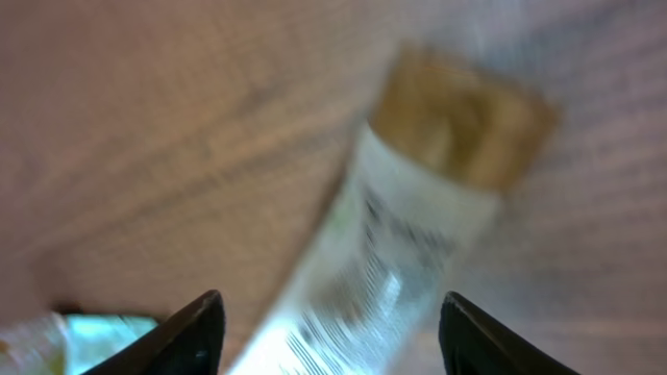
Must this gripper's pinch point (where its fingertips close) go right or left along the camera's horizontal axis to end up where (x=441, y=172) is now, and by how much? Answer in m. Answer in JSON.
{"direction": "right", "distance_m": 0.045}

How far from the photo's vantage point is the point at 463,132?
13.0cm

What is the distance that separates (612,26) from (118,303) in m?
0.291

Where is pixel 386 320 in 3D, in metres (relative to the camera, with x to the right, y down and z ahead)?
(0.026, 0.063, 0.159)

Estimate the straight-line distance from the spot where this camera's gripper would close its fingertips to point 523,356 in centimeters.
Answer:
4.9

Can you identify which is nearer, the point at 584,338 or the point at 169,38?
the point at 584,338

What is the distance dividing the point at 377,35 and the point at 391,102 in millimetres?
27

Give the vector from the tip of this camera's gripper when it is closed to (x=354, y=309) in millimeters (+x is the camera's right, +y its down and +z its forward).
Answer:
(12, 25, 69)

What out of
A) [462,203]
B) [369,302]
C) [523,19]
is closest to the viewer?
[523,19]

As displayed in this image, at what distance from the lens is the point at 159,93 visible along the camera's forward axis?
17.4 centimetres

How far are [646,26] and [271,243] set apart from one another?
0.166 meters

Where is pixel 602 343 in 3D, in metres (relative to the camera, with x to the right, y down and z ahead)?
(0.107, 0.061, 0.131)

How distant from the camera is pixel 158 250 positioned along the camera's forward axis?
0.656ft

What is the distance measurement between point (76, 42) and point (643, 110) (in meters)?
0.262

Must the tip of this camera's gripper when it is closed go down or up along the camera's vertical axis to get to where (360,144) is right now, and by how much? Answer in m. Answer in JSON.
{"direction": "up", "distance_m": 0.053}

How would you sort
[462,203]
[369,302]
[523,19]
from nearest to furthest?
[523,19], [462,203], [369,302]

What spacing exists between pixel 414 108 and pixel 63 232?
242 millimetres

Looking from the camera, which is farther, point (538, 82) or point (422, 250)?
point (422, 250)

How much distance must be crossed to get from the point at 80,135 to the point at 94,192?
35mm

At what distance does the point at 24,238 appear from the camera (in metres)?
0.243

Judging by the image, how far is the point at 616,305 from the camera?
0.415 feet

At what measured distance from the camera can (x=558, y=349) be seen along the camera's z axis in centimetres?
13.7

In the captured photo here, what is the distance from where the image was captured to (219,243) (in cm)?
18.3

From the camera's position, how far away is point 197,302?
0.084m

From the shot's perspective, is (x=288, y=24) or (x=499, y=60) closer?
(x=499, y=60)

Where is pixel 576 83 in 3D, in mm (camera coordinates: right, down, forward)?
(85, -35, 115)

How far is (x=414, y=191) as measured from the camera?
14.2cm
